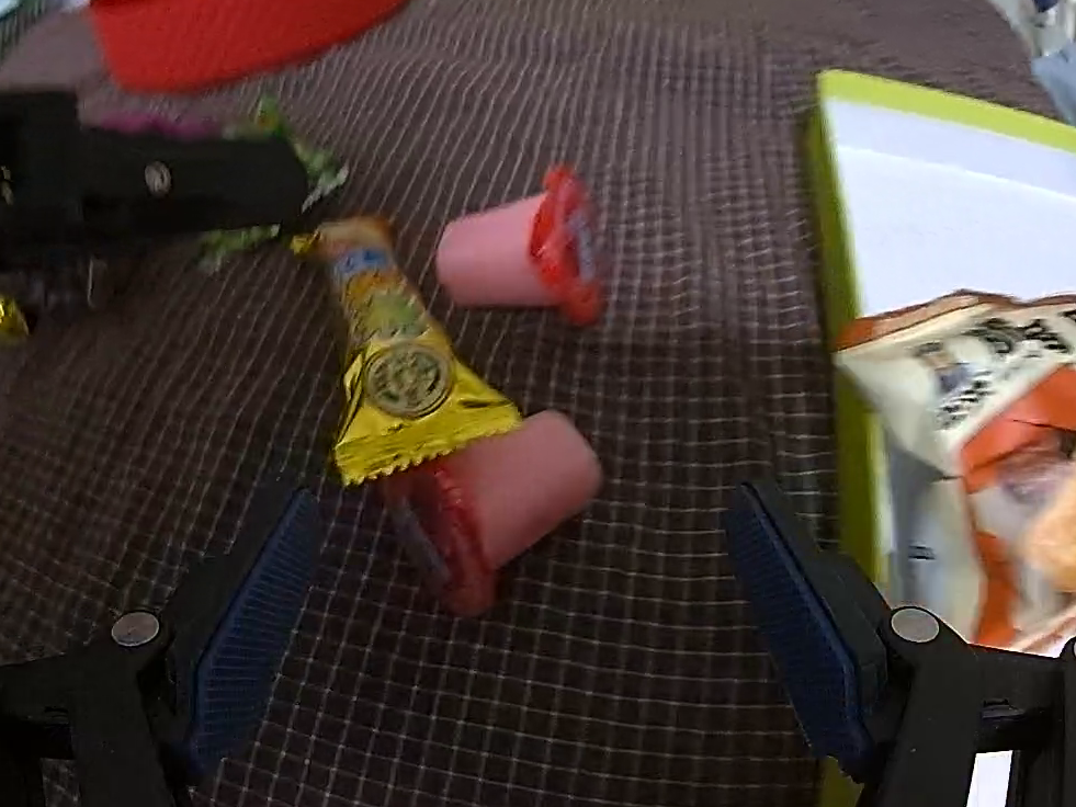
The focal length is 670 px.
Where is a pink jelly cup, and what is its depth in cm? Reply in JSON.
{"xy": [464, 512], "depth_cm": 13.0}
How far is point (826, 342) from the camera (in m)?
0.189
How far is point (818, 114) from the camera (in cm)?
21.7
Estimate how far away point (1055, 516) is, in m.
0.098
